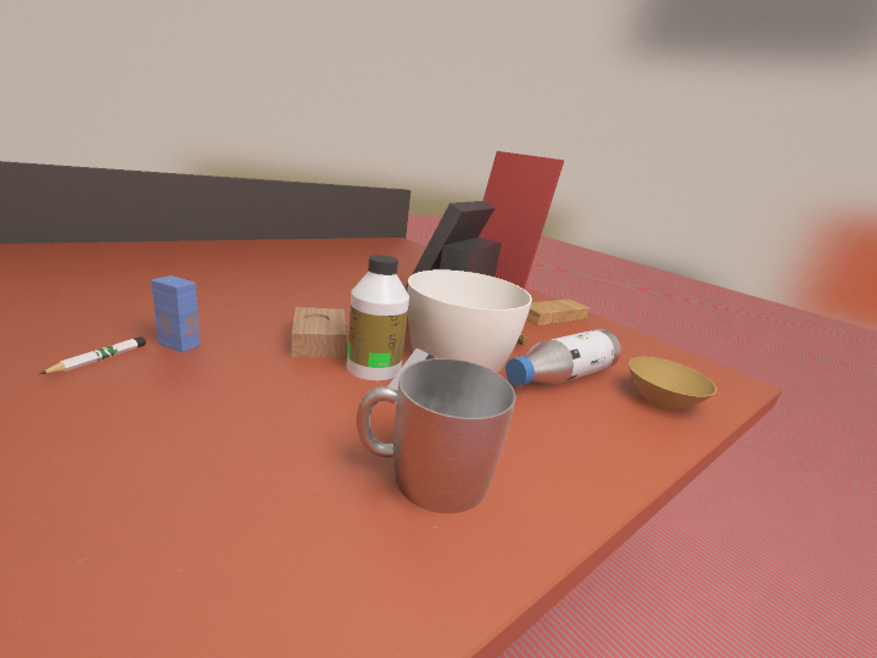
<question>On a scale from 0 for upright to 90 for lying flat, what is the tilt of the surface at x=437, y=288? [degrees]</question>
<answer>6</answer>
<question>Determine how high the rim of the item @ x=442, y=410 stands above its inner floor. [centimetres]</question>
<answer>7.8</answer>
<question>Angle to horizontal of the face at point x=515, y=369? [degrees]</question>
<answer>90</answer>
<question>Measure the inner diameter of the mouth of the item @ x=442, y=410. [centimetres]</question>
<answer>8.0</answer>
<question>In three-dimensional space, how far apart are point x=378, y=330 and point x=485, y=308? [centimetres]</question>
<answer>19.5</answer>
